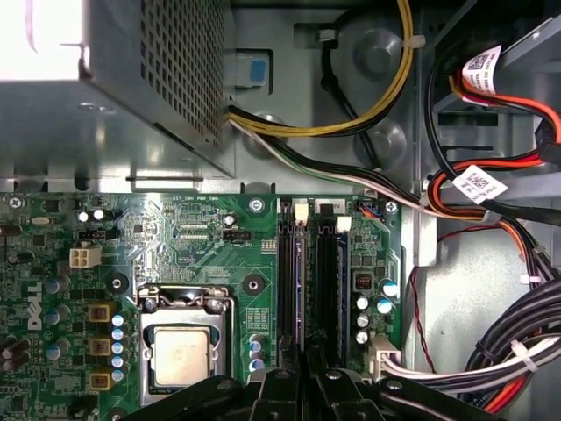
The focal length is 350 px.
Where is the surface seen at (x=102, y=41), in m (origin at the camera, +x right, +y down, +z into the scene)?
(-0.027, -0.026, 0.052)

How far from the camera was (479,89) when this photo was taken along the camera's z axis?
134 millimetres

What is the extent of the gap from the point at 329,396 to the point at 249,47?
0.600 ft

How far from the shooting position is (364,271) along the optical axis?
184 millimetres

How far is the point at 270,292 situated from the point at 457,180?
10.8 centimetres

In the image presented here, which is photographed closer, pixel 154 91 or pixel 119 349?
pixel 154 91

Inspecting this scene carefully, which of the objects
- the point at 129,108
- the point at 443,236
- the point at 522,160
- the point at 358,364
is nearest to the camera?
the point at 129,108

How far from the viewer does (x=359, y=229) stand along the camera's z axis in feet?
0.617

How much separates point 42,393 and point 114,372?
4.8 centimetres

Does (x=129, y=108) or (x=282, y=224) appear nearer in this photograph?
(x=129, y=108)

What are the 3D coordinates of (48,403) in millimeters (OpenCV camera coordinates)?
(-127, 104, 190)

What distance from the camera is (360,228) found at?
0.617 feet

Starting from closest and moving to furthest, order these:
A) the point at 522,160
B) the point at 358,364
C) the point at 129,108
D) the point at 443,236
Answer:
the point at 129,108, the point at 522,160, the point at 358,364, the point at 443,236

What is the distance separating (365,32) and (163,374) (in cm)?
21.9

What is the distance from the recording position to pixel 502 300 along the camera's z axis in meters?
0.203

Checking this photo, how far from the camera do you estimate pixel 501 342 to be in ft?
0.462

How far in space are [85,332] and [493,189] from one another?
0.206 metres

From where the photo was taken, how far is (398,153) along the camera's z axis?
19.7 cm

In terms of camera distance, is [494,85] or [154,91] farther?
[494,85]

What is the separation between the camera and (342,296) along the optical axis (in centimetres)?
16.9

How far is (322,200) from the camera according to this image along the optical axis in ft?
0.617

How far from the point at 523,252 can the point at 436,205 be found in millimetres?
42

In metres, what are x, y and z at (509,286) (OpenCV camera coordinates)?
(0.136, 0.042, 0.203)
